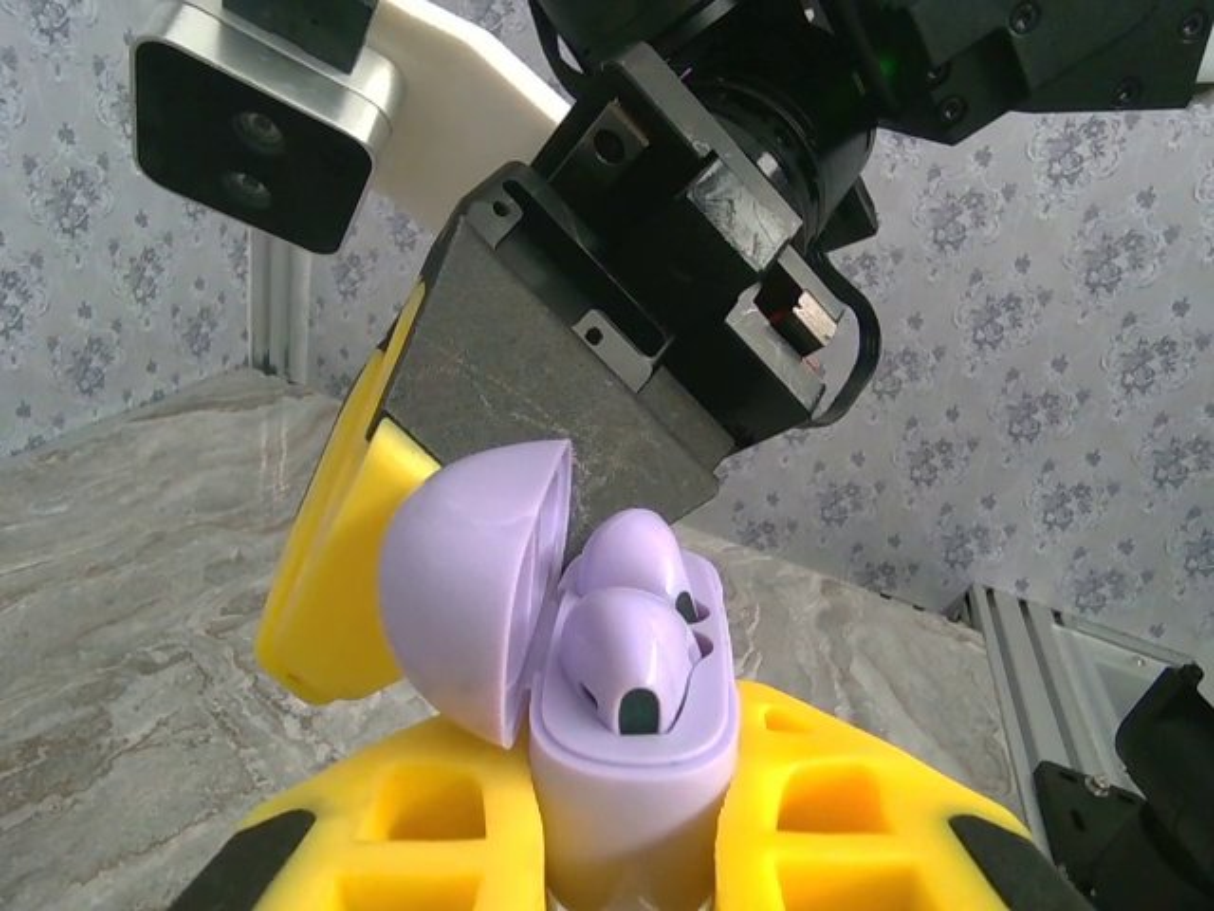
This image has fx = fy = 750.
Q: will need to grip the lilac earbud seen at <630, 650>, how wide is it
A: 12 millimeters.
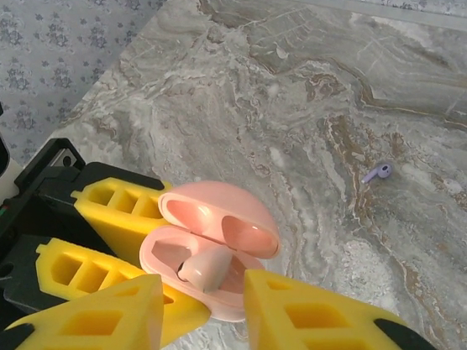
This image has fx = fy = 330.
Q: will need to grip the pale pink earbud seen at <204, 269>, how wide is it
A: 14 millimeters.
